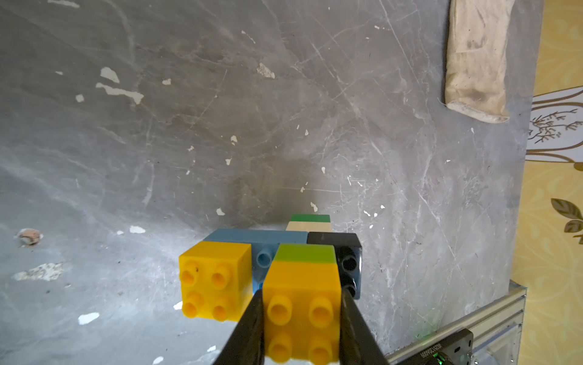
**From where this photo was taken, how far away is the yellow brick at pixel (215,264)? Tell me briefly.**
Around 3.9 in.

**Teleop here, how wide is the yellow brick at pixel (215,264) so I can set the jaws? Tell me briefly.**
It's about 1.3 in across.

